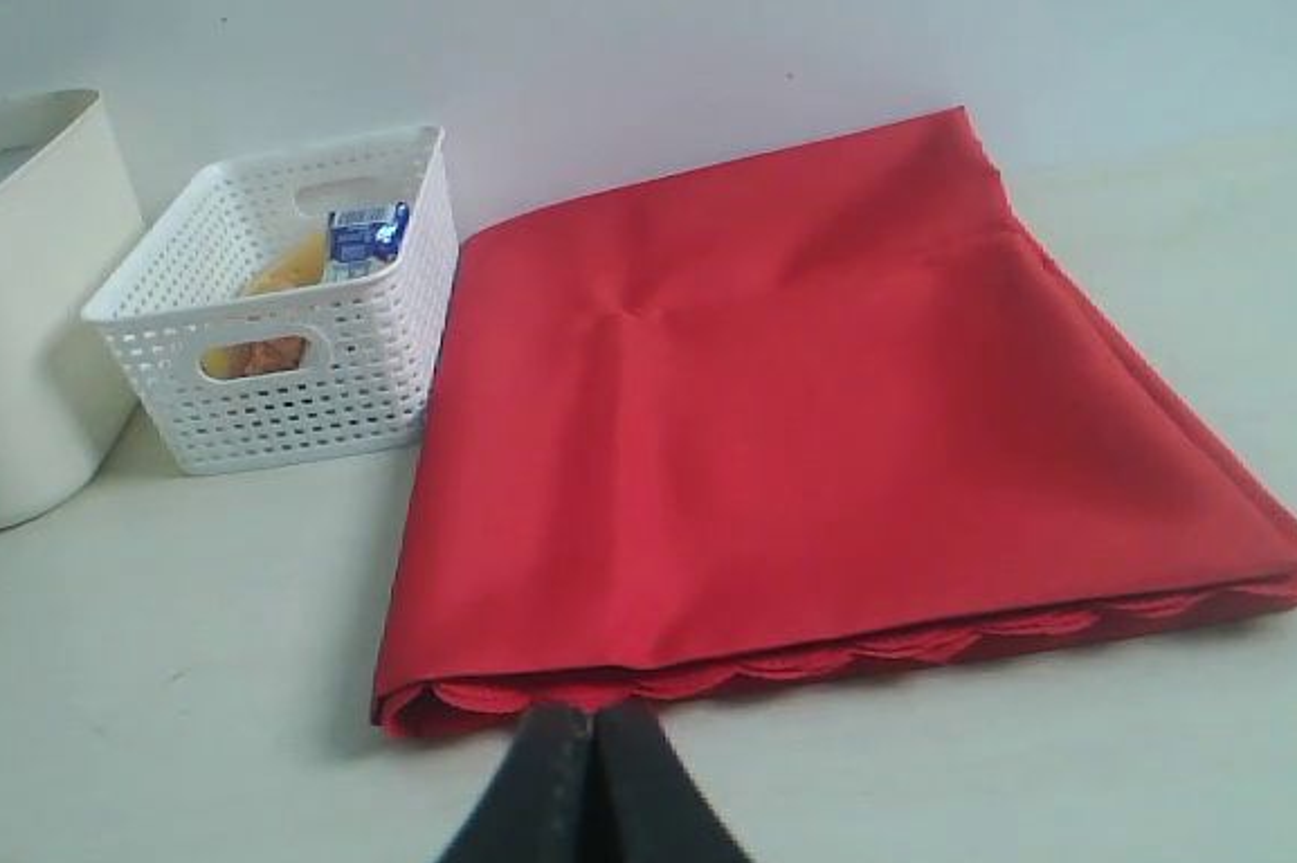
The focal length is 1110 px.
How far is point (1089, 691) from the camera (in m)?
0.336
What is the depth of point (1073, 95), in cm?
62.9
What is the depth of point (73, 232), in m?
0.546
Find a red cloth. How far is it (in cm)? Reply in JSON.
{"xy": [783, 419], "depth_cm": 46.9}
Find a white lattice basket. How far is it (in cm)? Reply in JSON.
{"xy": [354, 396], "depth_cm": 50.9}
